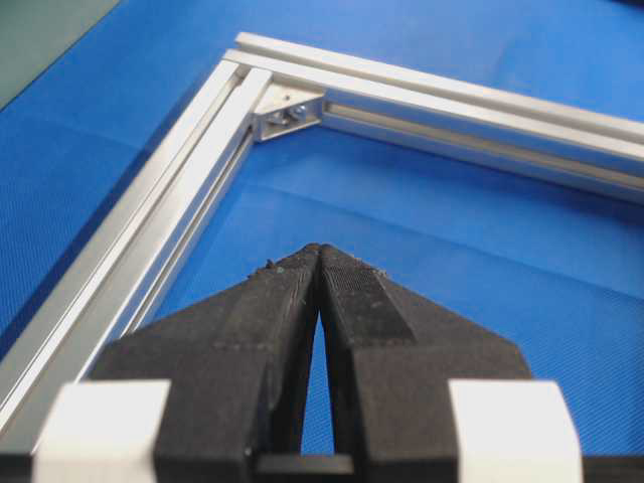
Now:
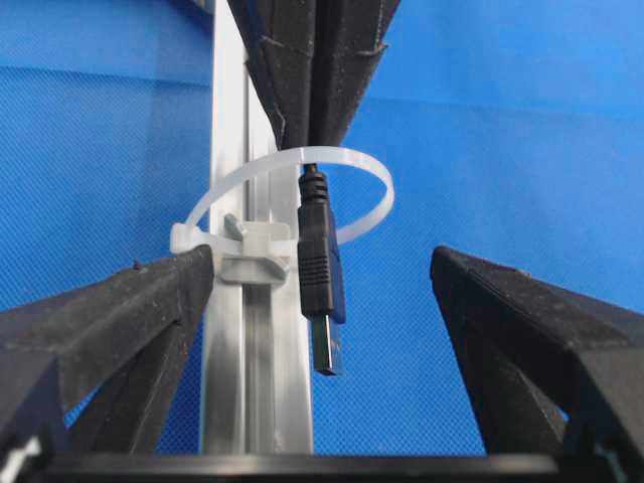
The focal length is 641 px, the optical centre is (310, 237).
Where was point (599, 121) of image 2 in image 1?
out of view
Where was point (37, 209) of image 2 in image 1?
[588, 407]
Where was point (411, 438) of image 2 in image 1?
out of view
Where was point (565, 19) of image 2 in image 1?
out of view
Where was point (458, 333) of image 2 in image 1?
on the gripper
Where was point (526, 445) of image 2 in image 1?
on the gripper
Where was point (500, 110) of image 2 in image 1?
out of view
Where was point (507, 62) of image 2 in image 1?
out of view
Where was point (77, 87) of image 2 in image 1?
[607, 301]
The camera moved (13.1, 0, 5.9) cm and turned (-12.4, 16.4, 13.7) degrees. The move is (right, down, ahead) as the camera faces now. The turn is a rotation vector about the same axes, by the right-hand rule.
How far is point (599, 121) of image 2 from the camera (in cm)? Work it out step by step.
Same point in image 1: out of view, so can't triangulate
Depth by eye ≈ 27.7 cm
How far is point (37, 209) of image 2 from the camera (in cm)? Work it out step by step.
Same point in image 1: (588, 407)
Lens distortion: small
With the camera's turn undone = (588, 407) rotated by (12.4, -16.4, -13.7) degrees = (399, 215)
Parallax in x = 399 − 37 = 362 px
Pixels from centre = 399 − 310 = 89 px
Depth = (focal length × move right − pixels from centre × move ahead) ÷ parallax = (641 × 13.1 − 89 × 5.9) ÷ 362 = (8397.1 − 525.1) ÷ 362 = 7872 ÷ 362 = 21.7 cm
